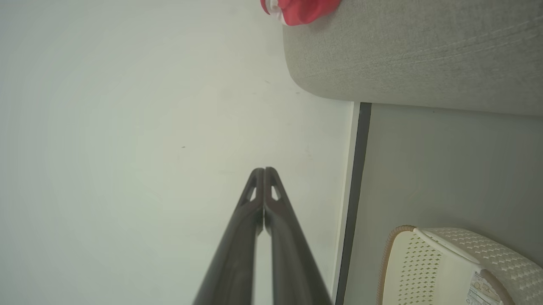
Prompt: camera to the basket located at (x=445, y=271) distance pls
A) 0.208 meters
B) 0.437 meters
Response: B)

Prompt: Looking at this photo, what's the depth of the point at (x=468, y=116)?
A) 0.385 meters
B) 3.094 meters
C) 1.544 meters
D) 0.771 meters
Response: A)

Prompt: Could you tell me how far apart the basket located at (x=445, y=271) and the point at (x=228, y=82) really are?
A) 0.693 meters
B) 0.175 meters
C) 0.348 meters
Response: A)

